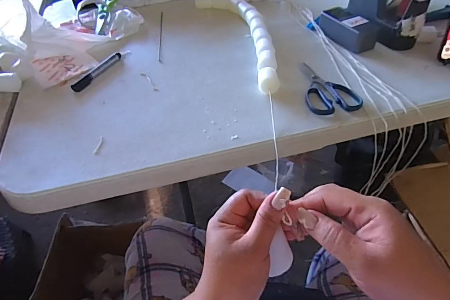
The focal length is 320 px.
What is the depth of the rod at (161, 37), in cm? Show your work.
Edge pixels: (161, 11), (159, 62)
Physical size ≈ 12.8 cm
Size in the image = √((161 − 159)² + (62 − 11)²) = 51 px
Distance = focal length × physical size / size in the image = 320 × 12.8 / 51 = 80.3 cm
